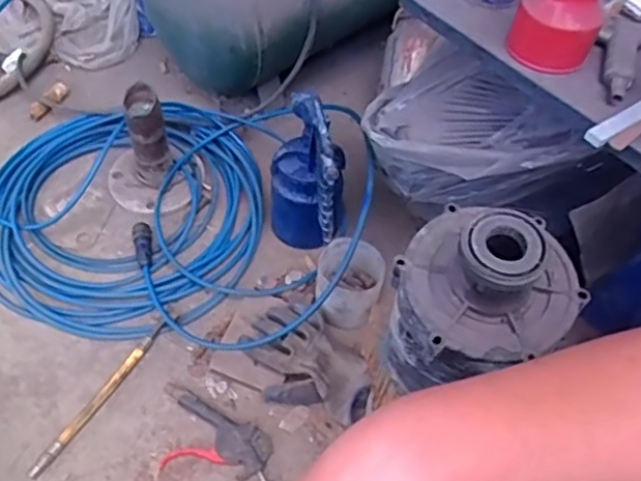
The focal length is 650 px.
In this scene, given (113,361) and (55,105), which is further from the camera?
(55,105)

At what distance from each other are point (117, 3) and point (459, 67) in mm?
897

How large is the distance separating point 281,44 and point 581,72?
0.561 m

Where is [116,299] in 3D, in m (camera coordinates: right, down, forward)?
(-0.294, 0.084, 0.917)

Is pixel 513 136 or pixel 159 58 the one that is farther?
pixel 159 58

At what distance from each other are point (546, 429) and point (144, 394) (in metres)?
0.653

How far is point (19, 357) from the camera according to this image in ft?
2.814

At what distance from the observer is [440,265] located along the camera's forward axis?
0.548 metres

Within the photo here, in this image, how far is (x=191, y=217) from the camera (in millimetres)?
1024

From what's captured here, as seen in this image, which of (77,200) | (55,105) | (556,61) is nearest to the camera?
(556,61)

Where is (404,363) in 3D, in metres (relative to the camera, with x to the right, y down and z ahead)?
(0.078, 0.114, 0.604)

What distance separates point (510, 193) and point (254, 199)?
41.6 cm

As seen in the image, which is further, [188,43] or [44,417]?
[188,43]

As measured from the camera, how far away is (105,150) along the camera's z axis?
107.1cm

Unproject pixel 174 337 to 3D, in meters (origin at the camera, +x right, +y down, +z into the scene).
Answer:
(-0.203, 0.135, 0.889)

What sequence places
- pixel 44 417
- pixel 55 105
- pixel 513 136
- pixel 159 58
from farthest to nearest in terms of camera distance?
pixel 159 58, pixel 55 105, pixel 44 417, pixel 513 136

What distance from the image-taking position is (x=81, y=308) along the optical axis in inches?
35.67

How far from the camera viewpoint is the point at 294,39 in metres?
1.070

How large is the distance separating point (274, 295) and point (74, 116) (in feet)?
1.725

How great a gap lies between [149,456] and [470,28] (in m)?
0.614

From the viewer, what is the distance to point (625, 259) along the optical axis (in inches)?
33.63

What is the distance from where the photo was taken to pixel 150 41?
1327 millimetres

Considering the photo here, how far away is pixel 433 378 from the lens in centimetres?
57.0
